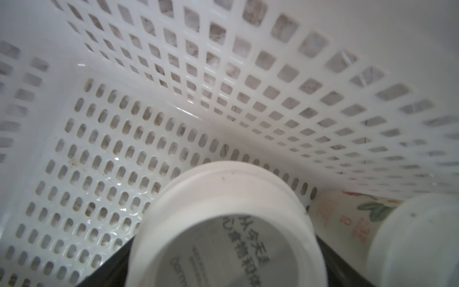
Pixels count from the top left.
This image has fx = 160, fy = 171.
<question>To open up the sideways distance to the wide Chobani cup at x=396, y=239, should the arm shift right or left as seen by the wrist camera?</question>
<answer>left</answer>
<question>If the camera image were accidentally flipped horizontally once, which side of the gripper would the wide Chobani cup at x=396, y=239 be on, right or left?</question>
<answer>left</answer>
